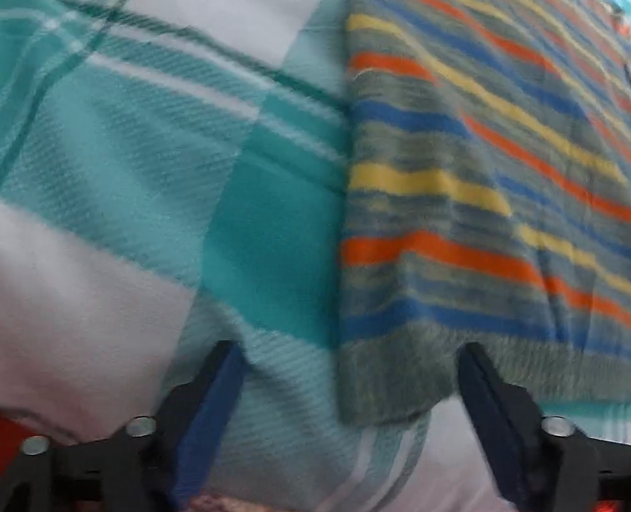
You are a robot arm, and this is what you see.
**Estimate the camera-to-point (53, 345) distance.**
8.2 cm

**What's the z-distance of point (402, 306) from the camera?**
12.0 cm

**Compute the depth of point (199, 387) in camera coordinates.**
8.5 cm

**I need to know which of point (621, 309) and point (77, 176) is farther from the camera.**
Point (621, 309)

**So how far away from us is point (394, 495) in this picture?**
11.6 cm

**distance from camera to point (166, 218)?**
10.1 cm

